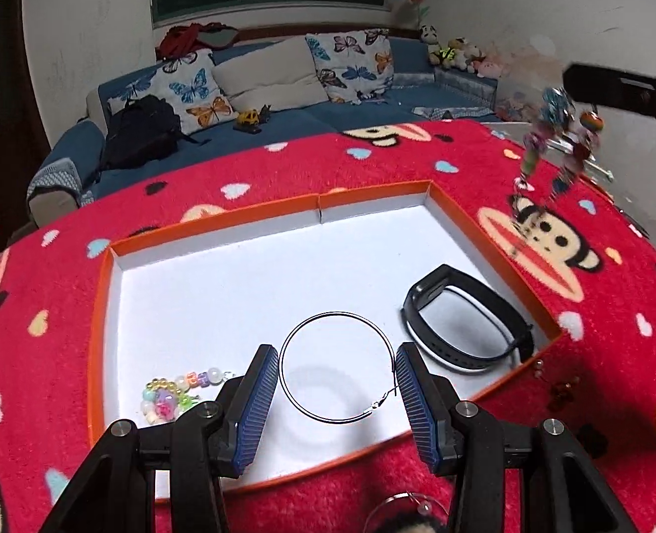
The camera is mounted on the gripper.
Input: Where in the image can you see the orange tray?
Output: 367,191
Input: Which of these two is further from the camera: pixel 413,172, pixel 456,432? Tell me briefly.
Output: Probably pixel 413,172.
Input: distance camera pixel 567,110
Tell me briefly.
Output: Approximately 3.6 in.
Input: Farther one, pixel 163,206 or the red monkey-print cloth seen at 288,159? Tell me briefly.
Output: I'd go with the red monkey-print cloth seen at 288,159.
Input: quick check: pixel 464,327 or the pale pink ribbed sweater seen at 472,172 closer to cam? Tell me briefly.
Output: I don't see the pale pink ribbed sweater anywhere in the frame.
